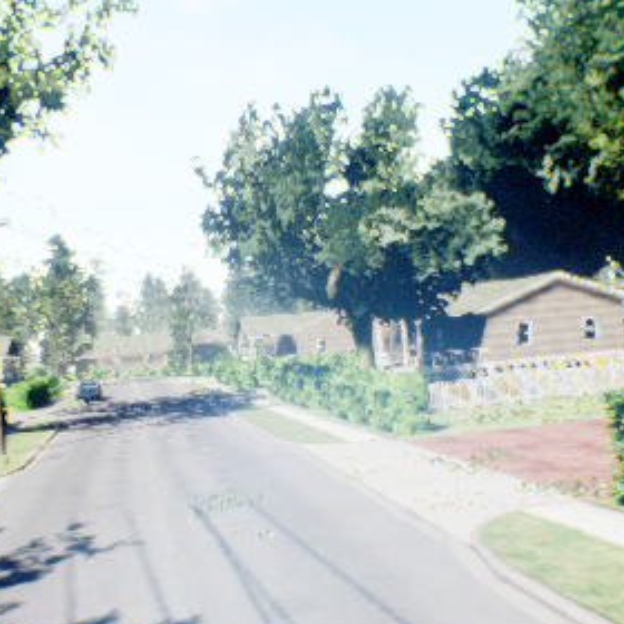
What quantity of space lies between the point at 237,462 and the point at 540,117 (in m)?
45.3

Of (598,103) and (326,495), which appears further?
(598,103)

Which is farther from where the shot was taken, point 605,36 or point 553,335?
point 605,36

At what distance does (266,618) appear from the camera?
896 cm

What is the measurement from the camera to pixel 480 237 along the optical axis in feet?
100

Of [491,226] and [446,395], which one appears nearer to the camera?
[491,226]

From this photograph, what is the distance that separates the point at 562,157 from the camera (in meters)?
60.3

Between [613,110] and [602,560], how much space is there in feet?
177

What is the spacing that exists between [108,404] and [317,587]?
4469 centimetres

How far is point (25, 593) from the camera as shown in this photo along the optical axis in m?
10.4

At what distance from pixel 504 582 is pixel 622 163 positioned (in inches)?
2056

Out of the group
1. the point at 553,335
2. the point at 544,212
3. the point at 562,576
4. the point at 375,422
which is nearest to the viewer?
the point at 562,576

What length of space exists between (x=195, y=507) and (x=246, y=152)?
18326 millimetres

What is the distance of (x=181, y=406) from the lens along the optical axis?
44.4 m

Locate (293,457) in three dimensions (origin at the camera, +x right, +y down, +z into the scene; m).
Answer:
(-0.64, 4.51, 21.48)

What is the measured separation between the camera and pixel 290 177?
28.3 m

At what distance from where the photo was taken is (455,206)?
30.0 m

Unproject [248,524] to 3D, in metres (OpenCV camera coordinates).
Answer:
(-1.29, 4.25, 13.78)

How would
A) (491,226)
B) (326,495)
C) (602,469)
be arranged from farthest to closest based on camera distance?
(491,226) > (602,469) > (326,495)

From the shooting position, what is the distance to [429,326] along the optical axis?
58211 mm

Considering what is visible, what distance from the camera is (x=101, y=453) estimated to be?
84.3 ft

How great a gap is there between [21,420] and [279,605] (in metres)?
38.9

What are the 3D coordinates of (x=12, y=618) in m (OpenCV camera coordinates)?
(-4.24, 4.34, 9.44)
